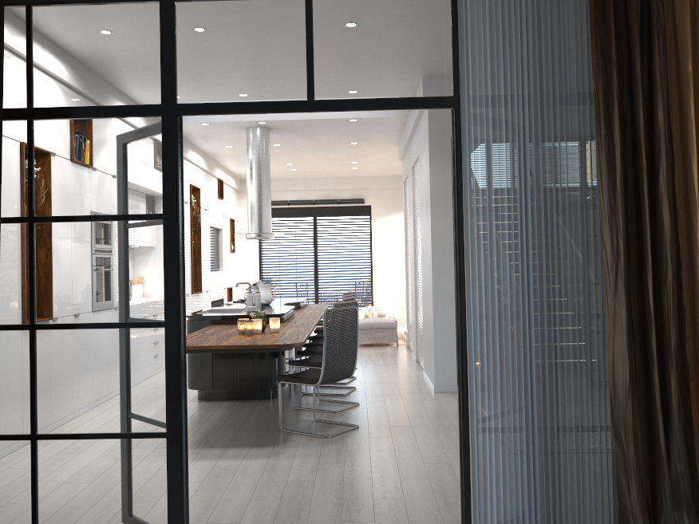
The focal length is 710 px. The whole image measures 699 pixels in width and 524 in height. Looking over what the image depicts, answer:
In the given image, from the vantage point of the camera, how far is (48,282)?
3.36m

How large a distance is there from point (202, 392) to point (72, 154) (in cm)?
435

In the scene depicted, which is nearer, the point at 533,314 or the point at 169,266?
the point at 533,314

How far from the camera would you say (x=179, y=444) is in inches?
132

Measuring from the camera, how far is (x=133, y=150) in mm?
3359

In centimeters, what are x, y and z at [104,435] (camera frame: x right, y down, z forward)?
(-116, 82, 335)

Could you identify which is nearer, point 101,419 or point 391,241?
point 101,419

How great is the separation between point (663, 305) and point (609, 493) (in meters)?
0.84

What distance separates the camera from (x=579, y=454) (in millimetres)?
3054

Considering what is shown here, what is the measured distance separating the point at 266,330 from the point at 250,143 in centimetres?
436

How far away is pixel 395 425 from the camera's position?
19.7ft

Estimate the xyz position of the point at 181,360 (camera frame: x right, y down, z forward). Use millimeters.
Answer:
(-792, 466, 3331)

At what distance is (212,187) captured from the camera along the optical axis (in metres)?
13.0

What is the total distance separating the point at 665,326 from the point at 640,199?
542mm

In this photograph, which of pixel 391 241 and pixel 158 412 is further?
pixel 391 241

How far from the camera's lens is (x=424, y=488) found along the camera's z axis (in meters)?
4.32

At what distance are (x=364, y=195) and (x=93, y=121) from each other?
1266 cm

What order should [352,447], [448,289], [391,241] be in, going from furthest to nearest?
[391,241]
[448,289]
[352,447]

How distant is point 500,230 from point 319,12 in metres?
1.35

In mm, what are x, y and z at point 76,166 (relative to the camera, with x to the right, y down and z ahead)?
(-1310, -459, 3362)

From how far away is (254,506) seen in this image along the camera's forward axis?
4.05 meters

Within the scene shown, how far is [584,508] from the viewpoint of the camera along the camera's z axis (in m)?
3.07

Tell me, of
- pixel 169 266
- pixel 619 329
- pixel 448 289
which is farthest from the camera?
pixel 448 289
